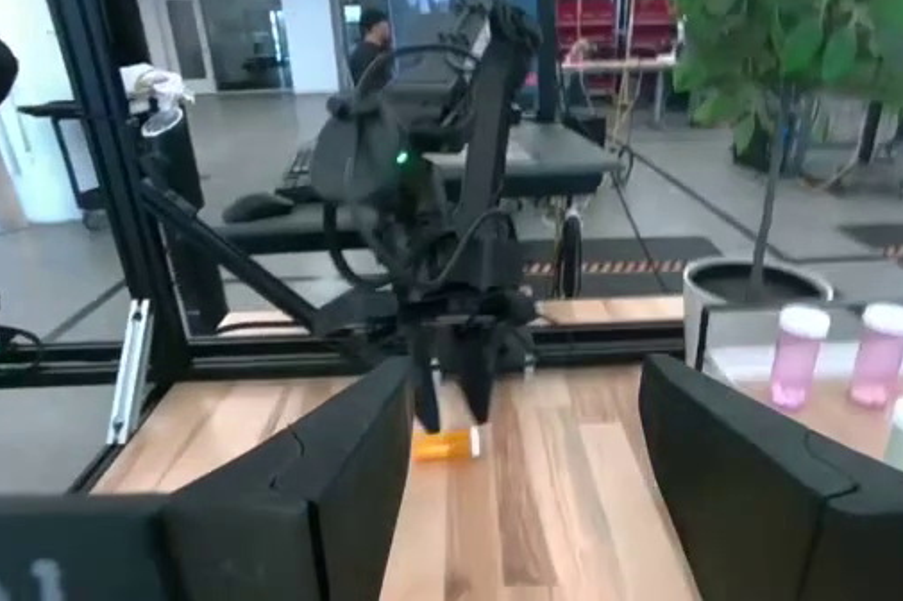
Distance of the white cap at pixel 803,321 from the lens? -> 13.4 inches.
Could you tell me how long the bottle at pixel 887,321 is in the real world? -> 2.6 inches.
Guess how far the bottle at pixel 887,321 is from the lens. -> 13.4 inches.
